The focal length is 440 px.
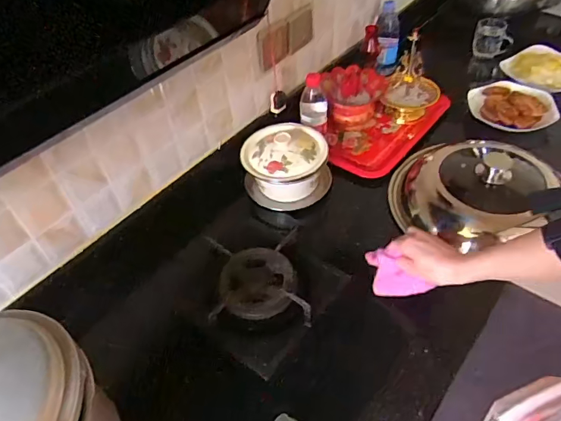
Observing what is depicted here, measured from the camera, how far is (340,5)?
44.81 inches

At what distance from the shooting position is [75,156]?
68.1 cm

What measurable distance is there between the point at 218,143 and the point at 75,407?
0.64 metres

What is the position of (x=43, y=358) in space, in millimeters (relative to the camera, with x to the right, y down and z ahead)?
(-247, 154, 456)

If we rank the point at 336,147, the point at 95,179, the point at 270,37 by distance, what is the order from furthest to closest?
the point at 336,147 → the point at 270,37 → the point at 95,179

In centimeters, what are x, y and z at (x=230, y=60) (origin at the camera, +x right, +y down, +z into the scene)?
(-10.0, -30.2, 87.1)

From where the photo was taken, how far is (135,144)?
0.78 metres

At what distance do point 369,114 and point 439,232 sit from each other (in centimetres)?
36.7

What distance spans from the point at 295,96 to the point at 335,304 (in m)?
0.53

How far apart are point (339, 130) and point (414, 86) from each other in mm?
225

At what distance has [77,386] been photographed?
0.45 meters

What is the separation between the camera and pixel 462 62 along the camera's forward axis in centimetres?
147.7

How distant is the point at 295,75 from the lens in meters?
1.06

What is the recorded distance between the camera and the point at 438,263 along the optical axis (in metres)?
0.68

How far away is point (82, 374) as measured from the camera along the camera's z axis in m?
0.46

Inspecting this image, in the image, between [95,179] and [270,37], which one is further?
[270,37]

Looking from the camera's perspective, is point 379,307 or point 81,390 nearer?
point 81,390

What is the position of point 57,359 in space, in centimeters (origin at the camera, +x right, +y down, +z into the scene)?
(-23.4, 15.6, 46.1)

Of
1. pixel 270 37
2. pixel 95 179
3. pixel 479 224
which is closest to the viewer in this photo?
pixel 95 179

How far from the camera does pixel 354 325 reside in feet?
2.46

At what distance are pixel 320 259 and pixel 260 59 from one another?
450 millimetres

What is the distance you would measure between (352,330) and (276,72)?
1.951ft

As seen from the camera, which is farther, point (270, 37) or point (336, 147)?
point (336, 147)
